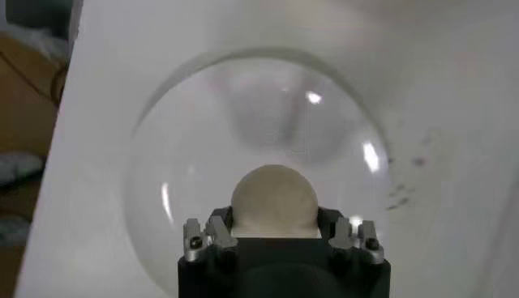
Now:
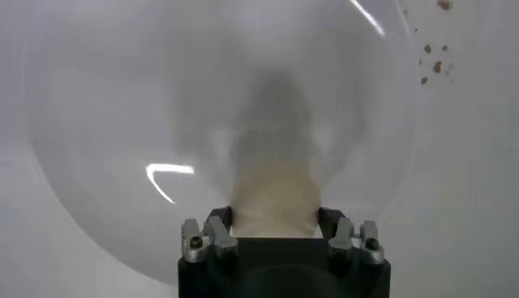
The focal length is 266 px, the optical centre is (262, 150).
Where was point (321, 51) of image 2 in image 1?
[328, 167]
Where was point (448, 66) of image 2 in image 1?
[411, 202]
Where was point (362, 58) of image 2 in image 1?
[353, 180]
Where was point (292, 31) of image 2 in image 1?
[314, 149]
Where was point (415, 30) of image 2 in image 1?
[395, 173]
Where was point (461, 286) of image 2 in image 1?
out of view
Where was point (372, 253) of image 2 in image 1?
on the gripper
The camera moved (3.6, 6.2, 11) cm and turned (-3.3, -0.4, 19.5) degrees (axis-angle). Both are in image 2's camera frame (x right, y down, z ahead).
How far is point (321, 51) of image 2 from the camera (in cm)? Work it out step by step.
Match in image 1: (328, 167)
Lens distortion: small
Corrected for the turn = (328, 167) rotated by (3.3, 0.4, -19.5) degrees = (329, 129)
Shift in y = 129 - 51 = 78 px
Pixels from centre = 129 - 150 = -21 px
Depth = (focal length * move down - pixels from centre * move ahead) / shift = (266 * 6.2 - (-21) * 11) / 78 = (1649.2 - (-231)) / 78 = 1880.2 / 78 = 24.1 cm
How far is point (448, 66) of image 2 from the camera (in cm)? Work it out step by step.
Match in image 1: (411, 202)
Lens distortion: small
Corrected for the turn = (411, 202) rotated by (3.3, 0.4, -19.5) degrees = (419, 134)
Shift in y = 134 - 66 = 68 px
Pixels from centre = 134 - 150 = -16 px
Depth = (focal length * move down - pixels from centre * move ahead) / shift = (266 * 6.2 - (-16) * 11) / 68 = (1649.2 - (-176)) / 68 = 1825.2 / 68 = 26.8 cm
